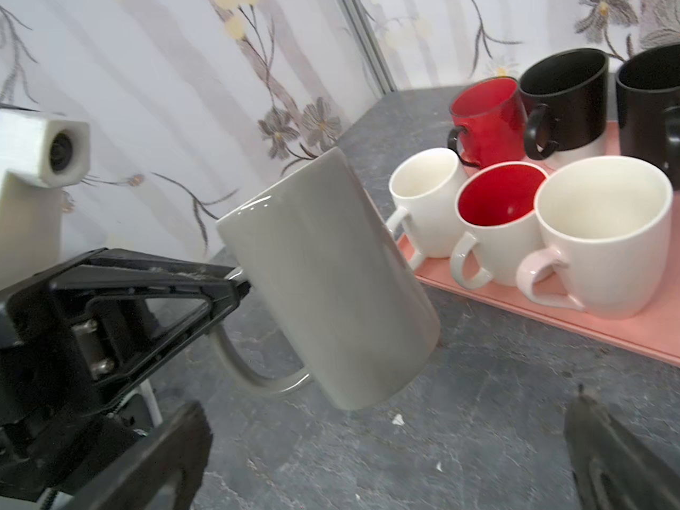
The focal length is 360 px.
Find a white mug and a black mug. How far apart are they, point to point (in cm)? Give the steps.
White mug: pixel (603, 203), depth ≈ 28.0 cm
Black mug: pixel (653, 125), depth ≈ 32.4 cm
Difference in the image plane ≈ 9.8 cm
Depth difference = 32.4 − 28.0 = 4.4 cm
Straight-line distance = √(difference in the image plane² + depth difference²) = √(9.8² + 4.4²) = 10.7 cm
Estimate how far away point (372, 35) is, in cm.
85.3
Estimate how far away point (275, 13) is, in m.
0.73
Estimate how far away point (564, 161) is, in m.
0.41
